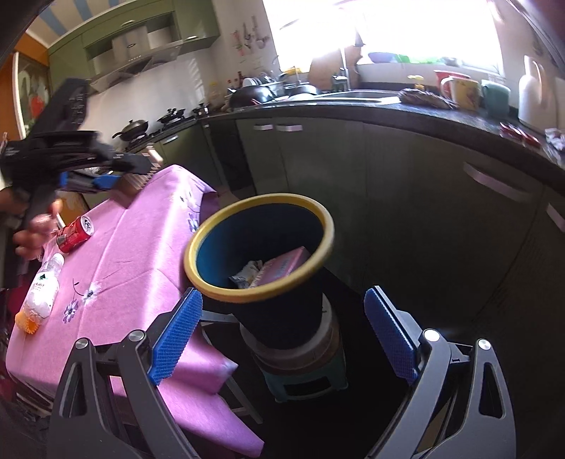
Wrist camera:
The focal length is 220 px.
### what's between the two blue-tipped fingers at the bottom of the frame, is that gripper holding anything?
No, its fingers are open and it isn't holding anything.

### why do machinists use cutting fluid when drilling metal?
It cools and lubricates the cut, so the drill bit lasts longer.

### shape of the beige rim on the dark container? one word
Round

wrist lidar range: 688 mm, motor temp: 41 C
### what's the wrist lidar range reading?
688 mm

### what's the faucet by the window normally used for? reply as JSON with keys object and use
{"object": "faucet", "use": "running water into the sink"}

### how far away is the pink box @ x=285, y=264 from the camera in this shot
Approx. 34.5 centimeters

